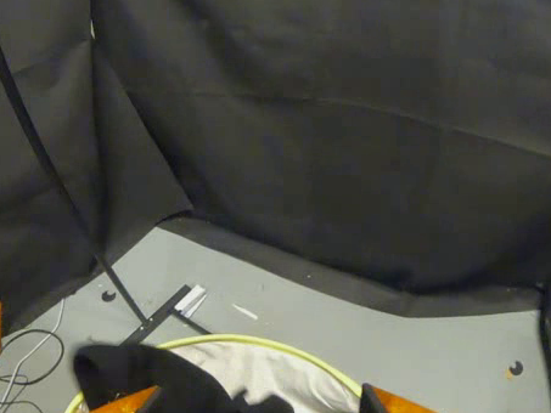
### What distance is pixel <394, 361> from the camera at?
Around 87.7 cm.

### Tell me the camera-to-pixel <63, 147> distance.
Around 93.5 cm.

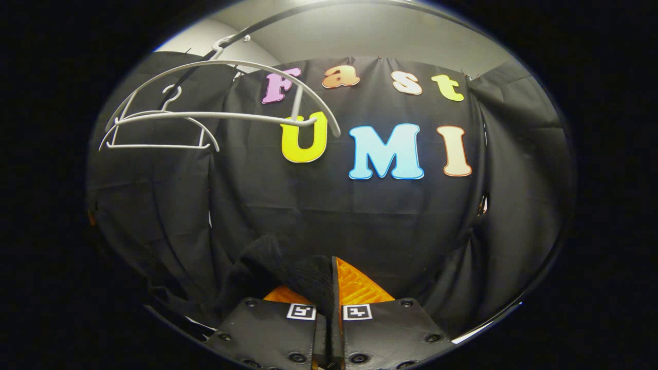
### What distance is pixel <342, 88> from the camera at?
Around 79.1 cm.

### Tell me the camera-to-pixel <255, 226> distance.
Around 84.6 cm.

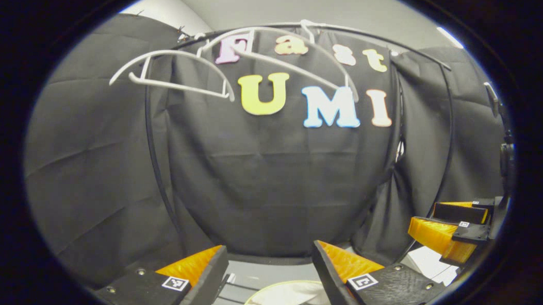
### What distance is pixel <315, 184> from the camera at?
Around 95.5 cm.

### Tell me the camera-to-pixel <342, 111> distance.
Around 93.6 cm.

